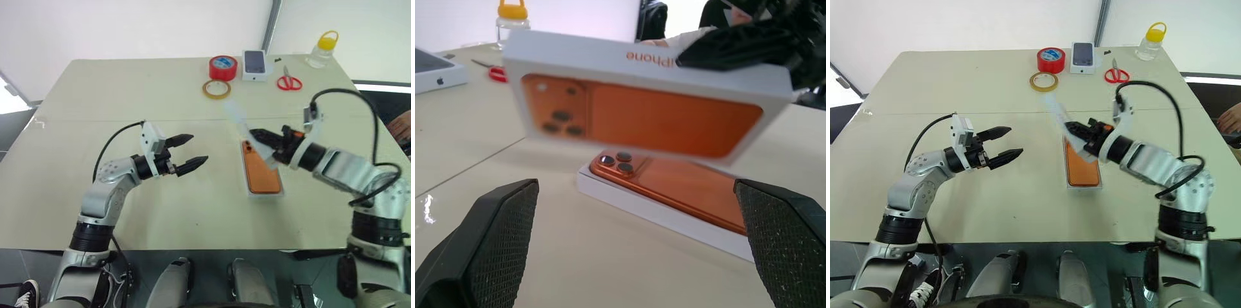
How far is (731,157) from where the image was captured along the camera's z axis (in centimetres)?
23.8

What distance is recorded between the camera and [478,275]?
5.9 centimetres

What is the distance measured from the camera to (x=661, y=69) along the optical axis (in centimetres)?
17.8

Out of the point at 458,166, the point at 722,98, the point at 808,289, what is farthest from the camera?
the point at 458,166

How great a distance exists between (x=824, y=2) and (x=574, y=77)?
0.151 metres

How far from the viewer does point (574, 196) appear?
275 mm

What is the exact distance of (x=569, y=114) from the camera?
210 millimetres

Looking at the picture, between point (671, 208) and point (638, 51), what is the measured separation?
0.129 meters

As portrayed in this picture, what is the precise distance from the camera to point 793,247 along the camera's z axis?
2.83 inches

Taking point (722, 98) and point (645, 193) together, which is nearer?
point (722, 98)

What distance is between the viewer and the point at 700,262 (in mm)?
225

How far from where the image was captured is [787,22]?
18.6 centimetres

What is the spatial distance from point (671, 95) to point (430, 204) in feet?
0.693

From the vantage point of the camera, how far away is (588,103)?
0.199 meters

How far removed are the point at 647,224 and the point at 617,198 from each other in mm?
34

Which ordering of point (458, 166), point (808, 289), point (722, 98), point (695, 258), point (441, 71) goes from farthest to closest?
point (441, 71)
point (458, 166)
point (695, 258)
point (722, 98)
point (808, 289)

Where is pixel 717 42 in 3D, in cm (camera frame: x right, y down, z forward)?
(5.7, -6.6, 18.1)

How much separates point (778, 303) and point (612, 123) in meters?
0.157

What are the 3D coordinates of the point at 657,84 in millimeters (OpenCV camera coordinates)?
(21, -41, 177)

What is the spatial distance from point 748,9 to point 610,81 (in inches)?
4.81

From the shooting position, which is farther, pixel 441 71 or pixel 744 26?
pixel 441 71

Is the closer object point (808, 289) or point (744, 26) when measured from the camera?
point (808, 289)

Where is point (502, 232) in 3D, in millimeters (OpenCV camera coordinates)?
(-28, 19, 70)
